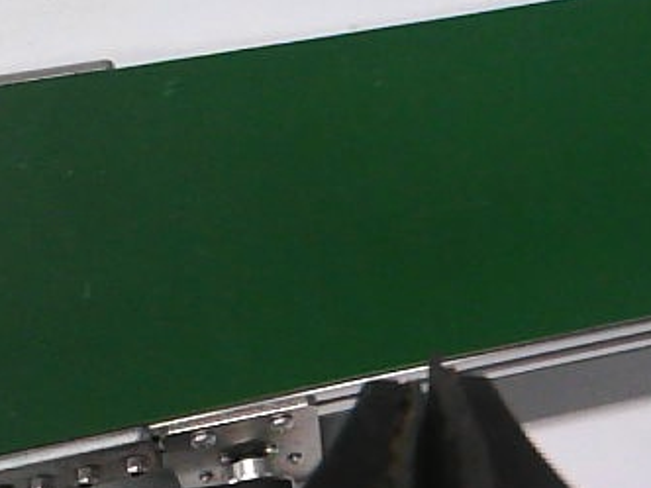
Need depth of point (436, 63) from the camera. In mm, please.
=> 377
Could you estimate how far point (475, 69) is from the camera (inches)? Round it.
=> 15
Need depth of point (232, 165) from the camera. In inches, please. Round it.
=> 14
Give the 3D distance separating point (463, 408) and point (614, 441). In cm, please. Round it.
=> 28
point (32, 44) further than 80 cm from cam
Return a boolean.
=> False
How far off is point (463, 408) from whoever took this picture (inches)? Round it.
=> 4
